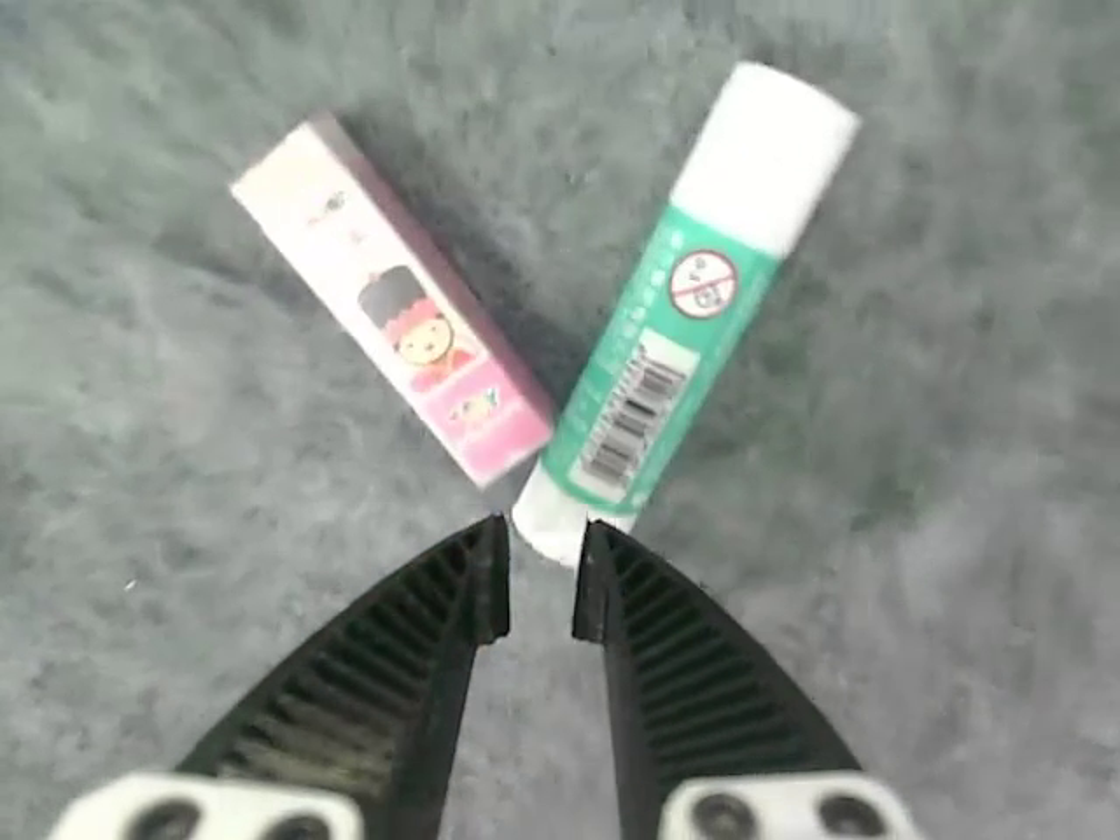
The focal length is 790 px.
I'd like the real length of the glue stick, please.
(A) 11.9 cm (B) 8.2 cm
(B) 8.2 cm
Estimate the glue stick's real width, not how big it looks in the image. Answer in centimeters.
1.9 cm
